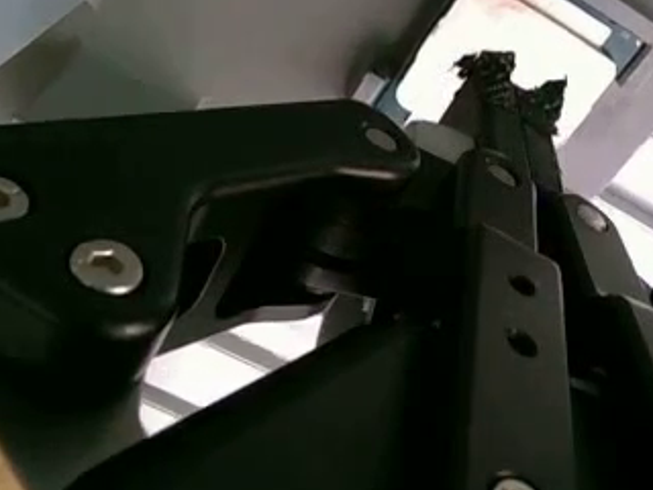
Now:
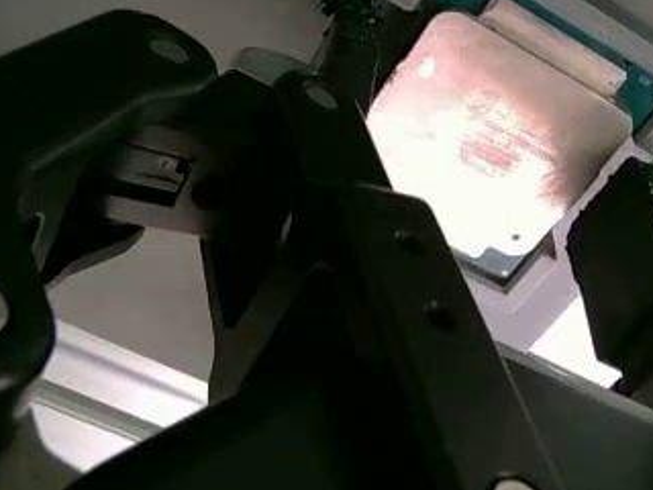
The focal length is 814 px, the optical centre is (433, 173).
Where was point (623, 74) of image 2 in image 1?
[608, 30]
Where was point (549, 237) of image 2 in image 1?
hidden
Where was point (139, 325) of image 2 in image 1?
hidden
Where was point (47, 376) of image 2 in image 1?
hidden
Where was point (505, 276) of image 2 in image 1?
hidden
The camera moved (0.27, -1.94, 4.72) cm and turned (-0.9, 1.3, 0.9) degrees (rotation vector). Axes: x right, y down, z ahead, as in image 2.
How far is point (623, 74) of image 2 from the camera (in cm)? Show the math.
Match in image 1: (608, 30)
Lens distortion: small
Corrected for the turn = (608, 30) rotated by (0.9, -1.3, -0.9) degrees = (587, 15)
Parallax in y = 15 − 74 = -59 px
Pixels from centre = 15 − 173 = -158 px
Depth = (focal length × move down − pixels from centre × move ahead) ÷ parallax = (814 × (-1.94) − (-158) × 4.72) ÷ (-59) = (-1579.16 − (-745.76)) ÷ (-59) = -833.4 ÷ (-59) = 14.1 cm
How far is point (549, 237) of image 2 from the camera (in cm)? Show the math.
Match in image 1: hidden, so can't triangulate
Depth by eye ≈ 16.4 cm
